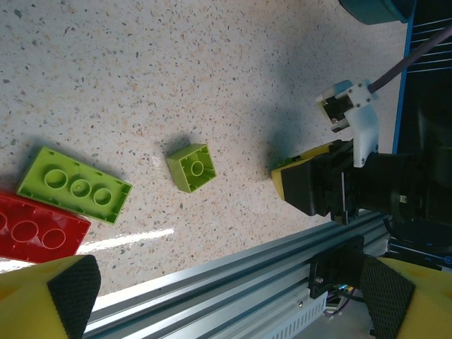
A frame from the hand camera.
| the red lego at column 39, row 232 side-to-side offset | left by 112 millimetres |
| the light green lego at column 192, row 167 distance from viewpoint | 237 millimetres |
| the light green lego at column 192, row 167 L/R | left |
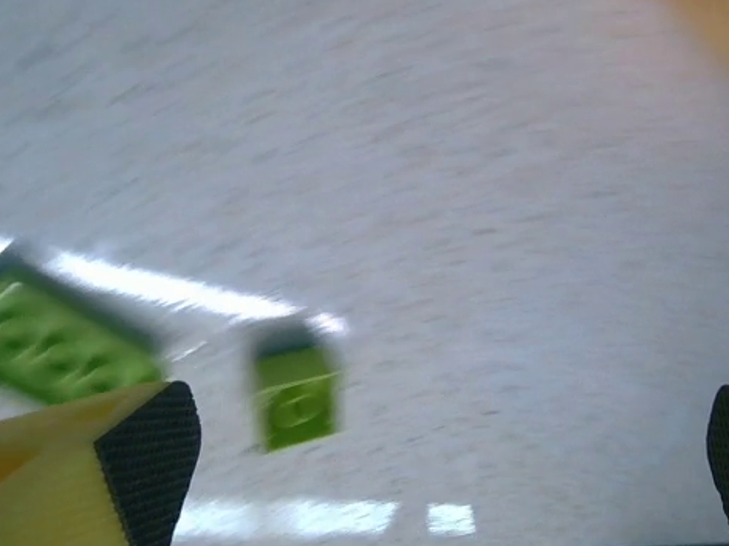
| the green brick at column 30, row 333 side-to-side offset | left by 135 millimetres |
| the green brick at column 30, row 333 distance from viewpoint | 191 millimetres |
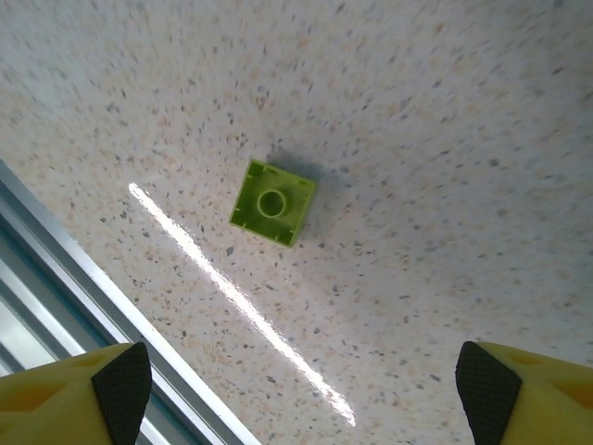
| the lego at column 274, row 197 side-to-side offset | left by 12 millimetres |
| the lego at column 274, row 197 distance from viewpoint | 167 millimetres |
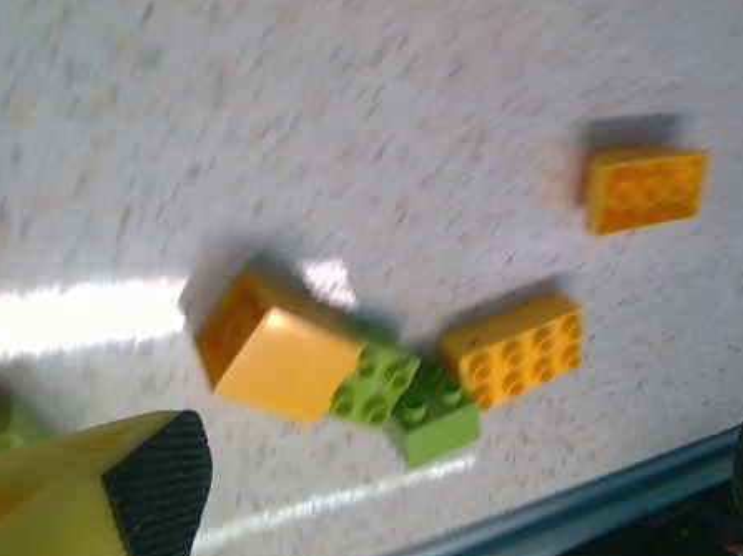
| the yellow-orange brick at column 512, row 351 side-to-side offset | right by 17 millimetres |
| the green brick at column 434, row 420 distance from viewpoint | 246 millimetres |
